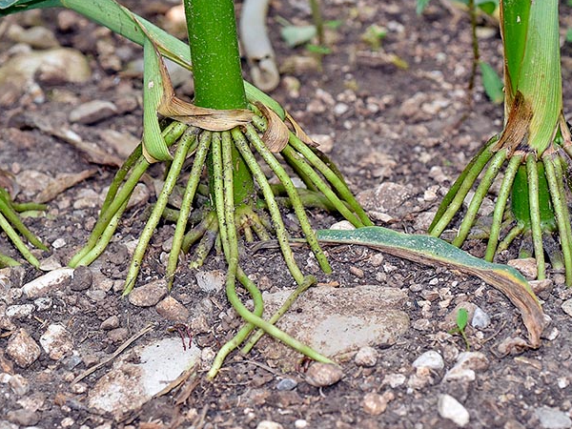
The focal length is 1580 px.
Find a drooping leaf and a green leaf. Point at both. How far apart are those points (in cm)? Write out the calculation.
Drooping leaf: pixel (77, 2), depth ≈ 72.1 cm
Green leaf: pixel (451, 261), depth ≈ 69.3 cm
Gap across the image ≈ 20.3 cm
Depth gap = 72.1 - 69.3 = 2.8 cm
Total distance = √(gap across the image² + depth gap²) = √(20.3² + 2.8²) = 20.5 cm
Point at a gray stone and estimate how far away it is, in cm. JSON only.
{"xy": [338, 318], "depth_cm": 68.5}
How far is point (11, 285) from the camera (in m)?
0.728
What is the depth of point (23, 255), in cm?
74.7
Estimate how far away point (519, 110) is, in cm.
68.3
